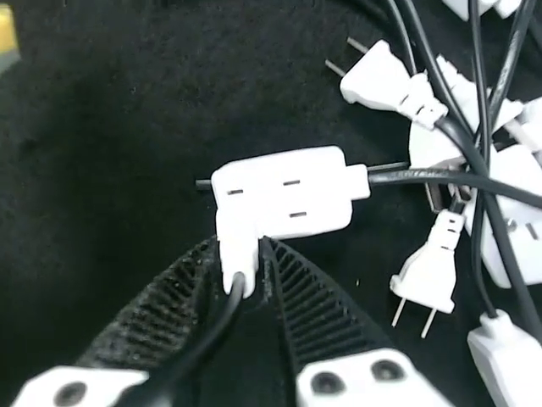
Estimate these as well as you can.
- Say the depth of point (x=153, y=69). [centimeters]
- Point (x=153, y=69) appears at a camera distance of 16.7 centimeters.
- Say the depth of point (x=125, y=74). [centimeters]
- Point (x=125, y=74) appears at a camera distance of 16.7 centimeters.
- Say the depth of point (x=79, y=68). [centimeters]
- Point (x=79, y=68) appears at a camera distance of 16.8 centimeters.
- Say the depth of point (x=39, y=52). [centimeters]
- Point (x=39, y=52) appears at a camera distance of 16.8 centimeters.
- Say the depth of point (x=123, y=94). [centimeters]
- Point (x=123, y=94) appears at a camera distance of 16.7 centimeters.
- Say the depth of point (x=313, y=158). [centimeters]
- Point (x=313, y=158) appears at a camera distance of 13.9 centimeters.
